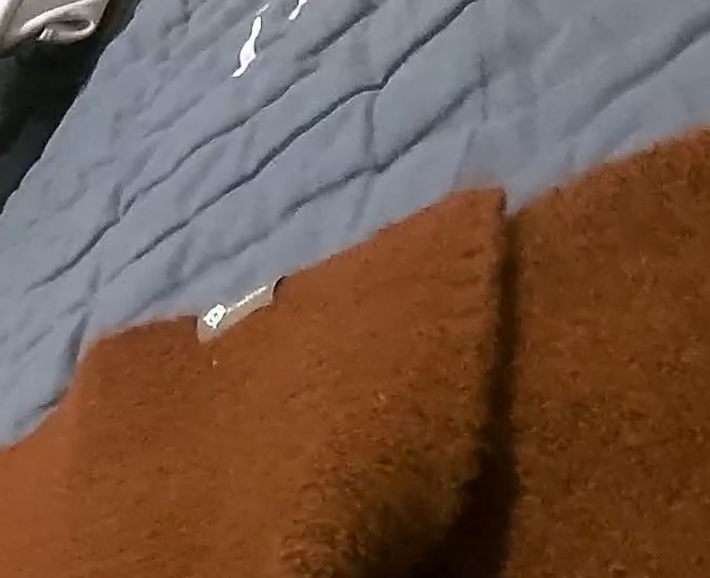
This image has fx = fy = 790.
What's the distance from my viewpoint to pixel [486, 393]? In meters, please. Number only. -> 0.158
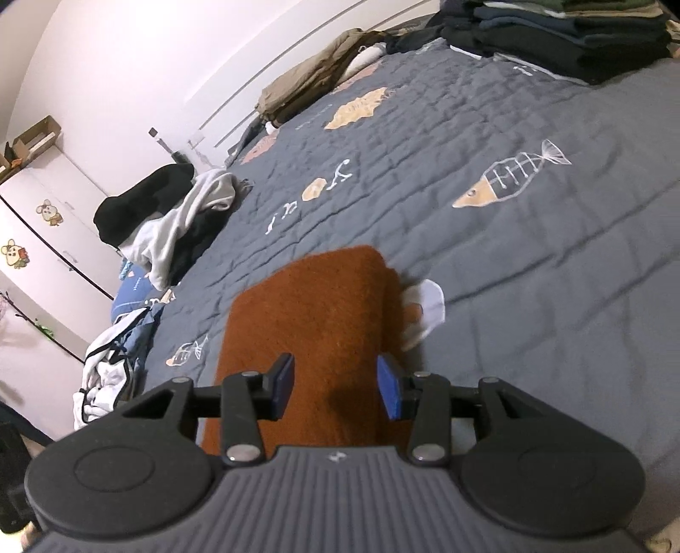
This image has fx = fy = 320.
What's the distance from my viewpoint to pixel [251, 240]? In meters, please. Number only. -> 0.617
